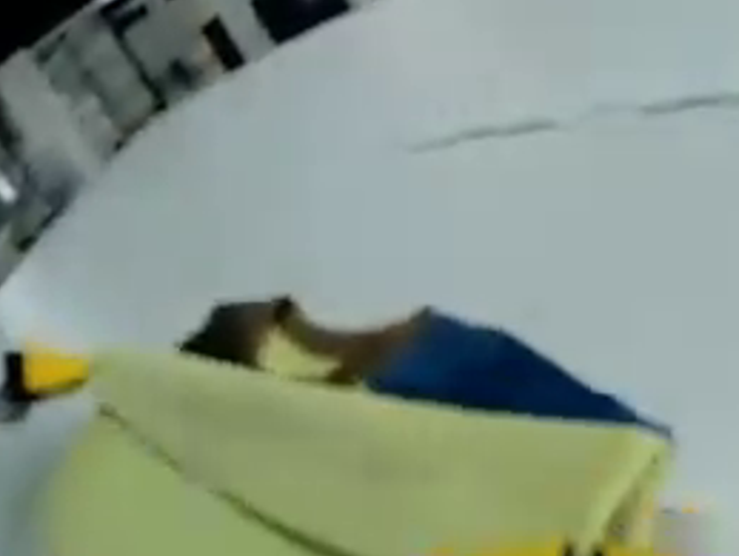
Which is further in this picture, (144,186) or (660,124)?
(144,186)

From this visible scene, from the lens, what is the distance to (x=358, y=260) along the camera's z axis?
0.349 metres

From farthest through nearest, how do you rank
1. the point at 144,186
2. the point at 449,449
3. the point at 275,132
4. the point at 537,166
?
1. the point at 144,186
2. the point at 275,132
3. the point at 537,166
4. the point at 449,449

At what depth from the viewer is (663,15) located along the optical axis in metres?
0.385

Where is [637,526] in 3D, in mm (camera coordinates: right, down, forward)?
(57, 58, 117)

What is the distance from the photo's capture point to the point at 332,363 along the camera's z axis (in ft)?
0.908

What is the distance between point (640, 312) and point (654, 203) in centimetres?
6.5

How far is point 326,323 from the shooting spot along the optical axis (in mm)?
318

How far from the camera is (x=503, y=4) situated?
24.60 inches

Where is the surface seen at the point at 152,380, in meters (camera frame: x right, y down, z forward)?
(-0.126, 0.056, 0.320)

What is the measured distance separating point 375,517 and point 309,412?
0.175 feet

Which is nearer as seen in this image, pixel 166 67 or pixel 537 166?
pixel 537 166

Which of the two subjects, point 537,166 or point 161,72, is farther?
point 161,72

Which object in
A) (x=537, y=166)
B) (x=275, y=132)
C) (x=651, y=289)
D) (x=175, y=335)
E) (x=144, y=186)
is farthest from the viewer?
(x=144, y=186)

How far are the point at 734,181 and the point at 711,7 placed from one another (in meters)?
0.228

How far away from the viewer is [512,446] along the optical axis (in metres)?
0.138

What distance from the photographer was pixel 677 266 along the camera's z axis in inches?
8.07

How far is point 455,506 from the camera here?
146 mm

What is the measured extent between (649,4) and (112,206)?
0.967 metres

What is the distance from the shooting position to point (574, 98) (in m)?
0.350

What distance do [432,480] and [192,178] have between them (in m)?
0.712

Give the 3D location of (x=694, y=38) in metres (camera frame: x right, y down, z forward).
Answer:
(0.207, -0.164, 0.331)
